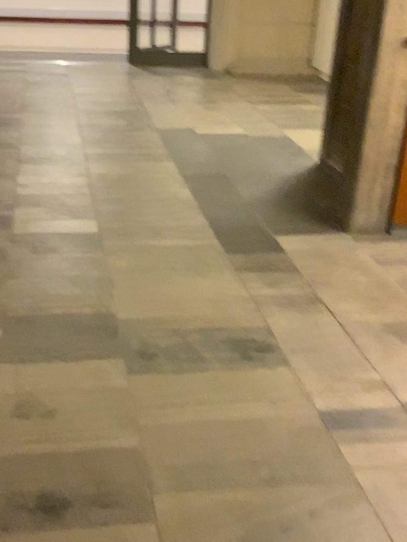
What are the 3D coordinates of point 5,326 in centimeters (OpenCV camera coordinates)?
(-77, 22, 291)

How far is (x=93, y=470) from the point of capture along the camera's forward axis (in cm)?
217

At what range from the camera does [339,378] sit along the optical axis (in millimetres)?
2750

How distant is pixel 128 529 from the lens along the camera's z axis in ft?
6.45

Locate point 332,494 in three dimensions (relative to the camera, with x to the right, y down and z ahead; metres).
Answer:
(0.36, 0.64, 2.17)

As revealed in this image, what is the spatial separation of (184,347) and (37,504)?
0.99 meters

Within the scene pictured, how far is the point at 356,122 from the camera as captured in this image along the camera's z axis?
475 cm

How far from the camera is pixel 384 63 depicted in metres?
3.73

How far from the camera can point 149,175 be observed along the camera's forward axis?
4.80 m

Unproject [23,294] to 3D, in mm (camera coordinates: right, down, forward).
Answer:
(-767, 101, 3165)

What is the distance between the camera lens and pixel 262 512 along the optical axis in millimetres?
2081

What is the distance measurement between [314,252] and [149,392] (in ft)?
5.15

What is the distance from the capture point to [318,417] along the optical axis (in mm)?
2516

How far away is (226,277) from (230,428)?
1.16 metres

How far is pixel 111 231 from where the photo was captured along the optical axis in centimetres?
389
